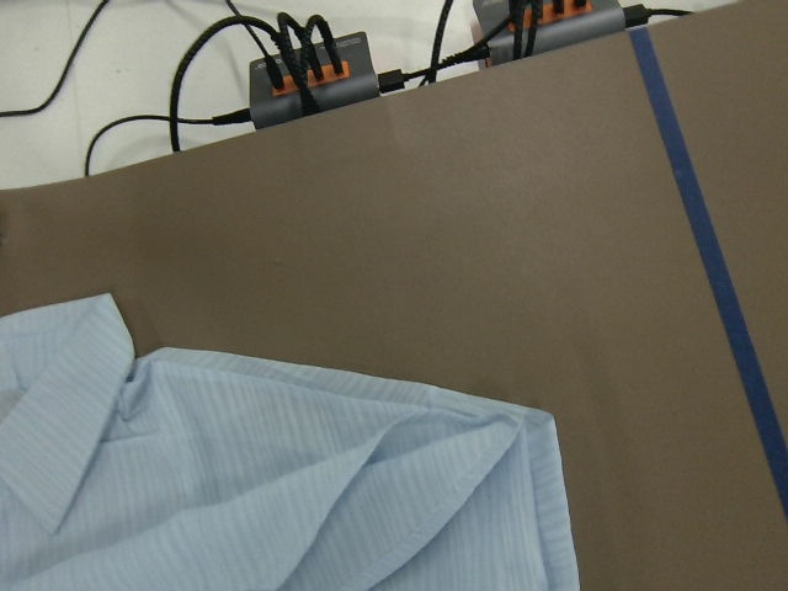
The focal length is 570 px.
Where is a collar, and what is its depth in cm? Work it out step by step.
Location: (75, 347)
Opposite edges: (67, 303), (67, 512)
Span in pixels = 512 - 303 = 209 px
True span: about 11.0 cm
Depth = focal length * true span / span in pixels = 570 * 11.0 / 209 = 30.0 cm
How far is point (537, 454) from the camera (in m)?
0.260
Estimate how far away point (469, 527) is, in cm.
26.1
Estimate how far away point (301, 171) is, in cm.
31.8
